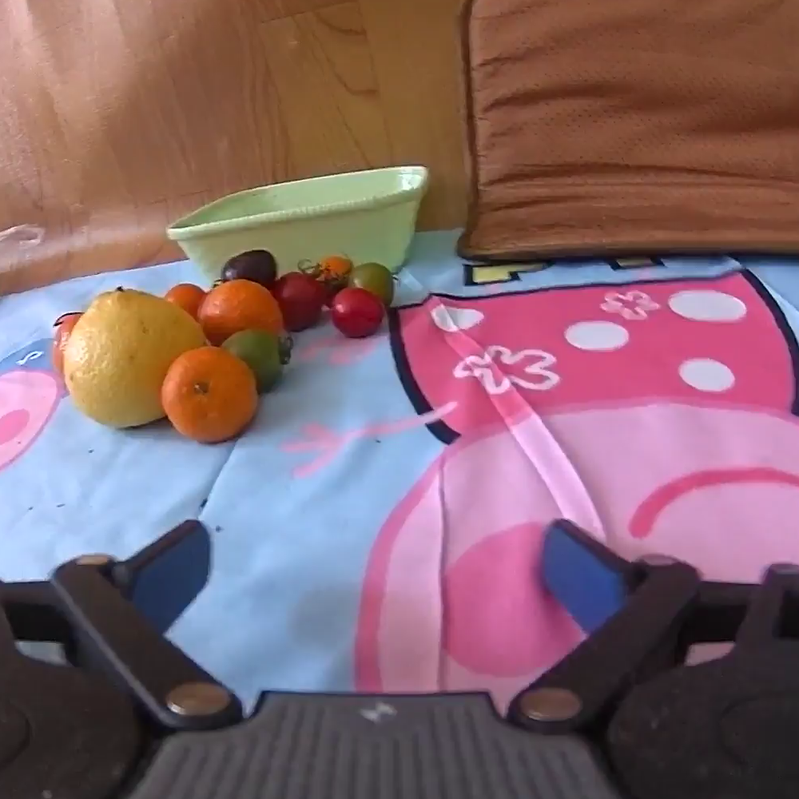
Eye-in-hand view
To crop away whatever lies beyond the red tomato located at (355, 308), on the side opposite the large yellow fruit located at (124, 345), which edge of the image would you trim, right or left? -> Right
In the camera's view, should the gripper head right or left to get from the orange fruit located at (208, 388) to the red tomato located at (355, 308)? -> Right
In a per-half count of items, which half's total, right or left, does the large yellow fruit located at (124, 345) add to? -> Left
